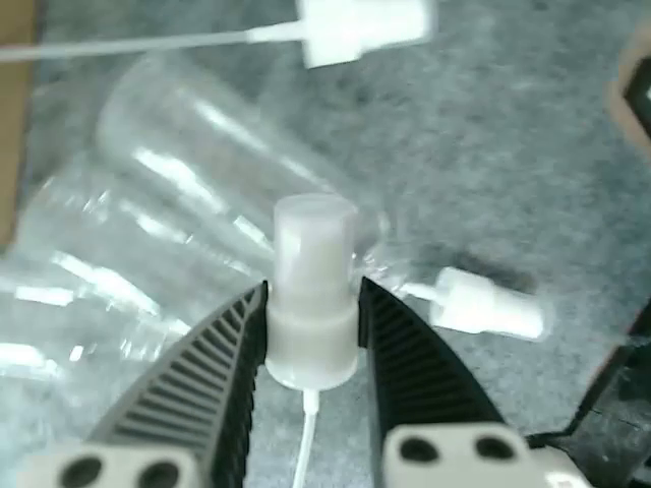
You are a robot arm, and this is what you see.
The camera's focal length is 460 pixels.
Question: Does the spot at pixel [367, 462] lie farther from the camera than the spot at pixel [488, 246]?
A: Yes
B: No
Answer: A

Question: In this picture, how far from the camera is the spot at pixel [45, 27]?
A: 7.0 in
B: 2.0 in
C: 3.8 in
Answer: A

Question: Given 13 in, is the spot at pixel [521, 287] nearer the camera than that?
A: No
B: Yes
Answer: B

